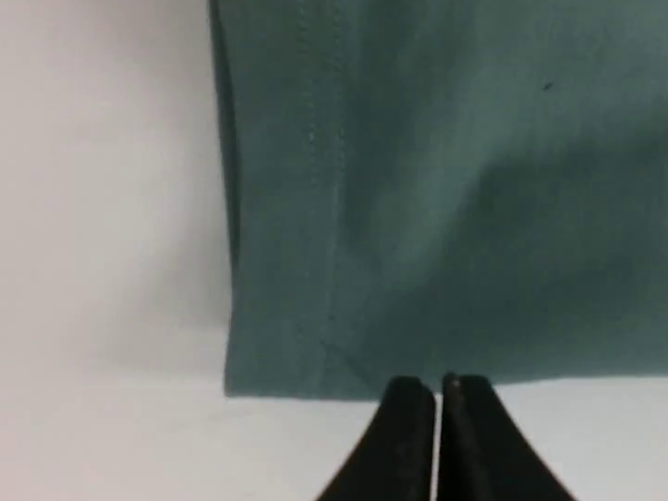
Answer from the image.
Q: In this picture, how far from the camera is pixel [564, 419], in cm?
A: Close to 20 centimetres.
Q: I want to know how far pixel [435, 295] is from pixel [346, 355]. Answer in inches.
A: approx 1 inch
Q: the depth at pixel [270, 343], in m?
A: I'd say 0.19 metres.
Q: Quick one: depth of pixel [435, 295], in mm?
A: It's roughly 189 millimetres from the lens.
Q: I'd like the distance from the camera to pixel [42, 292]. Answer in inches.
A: Estimated at 8 inches.
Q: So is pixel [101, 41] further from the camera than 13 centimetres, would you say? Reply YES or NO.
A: YES
